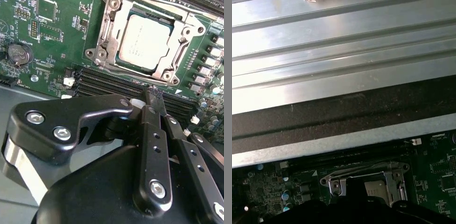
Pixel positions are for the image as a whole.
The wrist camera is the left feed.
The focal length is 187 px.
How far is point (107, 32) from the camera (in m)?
0.171
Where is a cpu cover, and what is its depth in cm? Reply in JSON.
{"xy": [172, 75], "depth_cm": 19.4}
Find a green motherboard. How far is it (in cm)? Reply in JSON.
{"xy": [56, 40], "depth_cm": 18.1}
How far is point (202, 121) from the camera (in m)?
0.232
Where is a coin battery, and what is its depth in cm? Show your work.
Position in the image: (18, 53)
Opposite edges: (8, 56), (31, 50)
Apparent span = sqrt((31 - 8)**2 + (56 - 50)**2) = 24 px
Physical span ~ 2.4 cm
Distance = focal length * physical span / apparent span = 187 * 2.4 / 24 = 18.7 cm
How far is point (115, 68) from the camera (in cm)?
19.2
